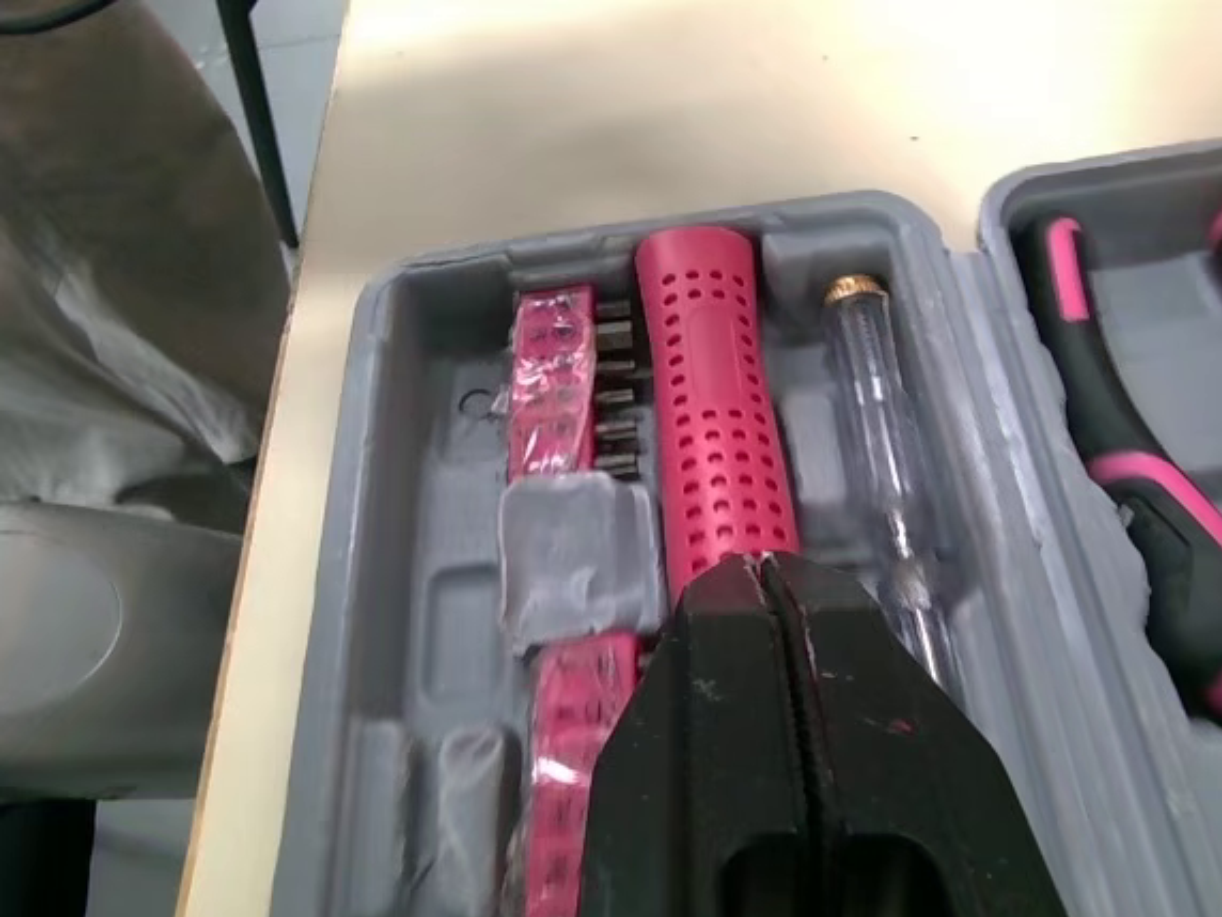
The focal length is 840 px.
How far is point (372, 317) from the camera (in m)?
0.173
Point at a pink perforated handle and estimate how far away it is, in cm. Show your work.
Location: (718, 405)
Opposite edges: (657, 417), (771, 405)
Apparent span = √((771 − 657)² + (417 − 405)²) = 115 px
Real span ≈ 2.1 cm
Distance from the camera = focal length × real span / apparent span = 840 × 2.1 / 115 = 15.3 cm
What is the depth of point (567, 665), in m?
0.136
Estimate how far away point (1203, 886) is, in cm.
11.2
